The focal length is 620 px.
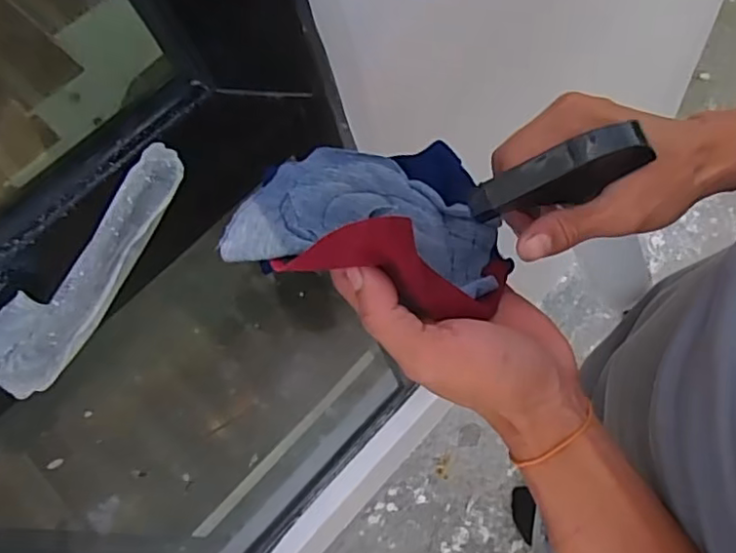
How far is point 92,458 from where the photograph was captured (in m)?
1.286

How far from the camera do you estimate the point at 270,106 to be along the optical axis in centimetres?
39.6

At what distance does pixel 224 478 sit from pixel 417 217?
114.0 centimetres

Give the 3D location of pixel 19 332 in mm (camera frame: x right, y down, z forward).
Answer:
(-164, 26, 315)

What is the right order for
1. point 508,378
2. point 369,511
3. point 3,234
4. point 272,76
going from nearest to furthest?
point 508,378, point 3,234, point 272,76, point 369,511

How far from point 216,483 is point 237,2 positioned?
3.815ft

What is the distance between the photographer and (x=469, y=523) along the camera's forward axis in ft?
3.752

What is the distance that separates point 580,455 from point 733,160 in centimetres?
17.6

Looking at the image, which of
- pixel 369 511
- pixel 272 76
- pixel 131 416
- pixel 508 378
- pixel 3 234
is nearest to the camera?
pixel 508 378

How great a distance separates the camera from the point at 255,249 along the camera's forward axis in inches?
11.37

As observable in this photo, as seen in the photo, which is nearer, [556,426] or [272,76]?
[556,426]

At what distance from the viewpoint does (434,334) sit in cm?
27.3

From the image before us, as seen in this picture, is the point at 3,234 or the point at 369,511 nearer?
the point at 3,234

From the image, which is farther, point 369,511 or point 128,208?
point 369,511

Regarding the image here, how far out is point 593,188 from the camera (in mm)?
301

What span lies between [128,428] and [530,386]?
1.224 m

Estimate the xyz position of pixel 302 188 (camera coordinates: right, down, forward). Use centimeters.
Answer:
(-3.2, -4.5, 32.2)

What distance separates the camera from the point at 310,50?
1.316ft

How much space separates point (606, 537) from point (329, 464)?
84.5cm

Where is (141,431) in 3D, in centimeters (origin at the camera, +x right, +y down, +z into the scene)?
(-45.9, 31.9, 133.4)

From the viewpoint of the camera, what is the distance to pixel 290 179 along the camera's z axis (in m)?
0.328

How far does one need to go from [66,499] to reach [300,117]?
1073 millimetres

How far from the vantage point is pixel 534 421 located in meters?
0.273
